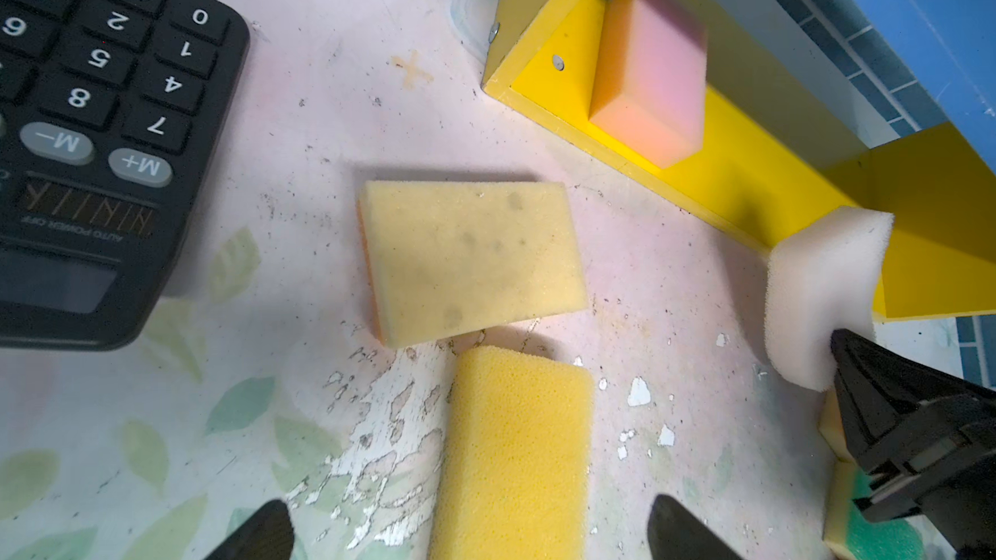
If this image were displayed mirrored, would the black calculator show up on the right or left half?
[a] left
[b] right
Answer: [b]
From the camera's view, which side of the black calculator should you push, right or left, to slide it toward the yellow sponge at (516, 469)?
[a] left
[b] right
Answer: [a]
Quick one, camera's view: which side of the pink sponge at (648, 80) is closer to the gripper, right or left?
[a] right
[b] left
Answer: [b]
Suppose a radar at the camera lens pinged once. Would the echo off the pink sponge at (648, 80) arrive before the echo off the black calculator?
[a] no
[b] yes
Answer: [a]
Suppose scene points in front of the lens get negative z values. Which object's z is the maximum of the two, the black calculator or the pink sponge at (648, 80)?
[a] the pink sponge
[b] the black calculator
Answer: [b]
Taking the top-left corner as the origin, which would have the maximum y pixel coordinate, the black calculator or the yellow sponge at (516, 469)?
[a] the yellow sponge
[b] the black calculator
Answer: [a]
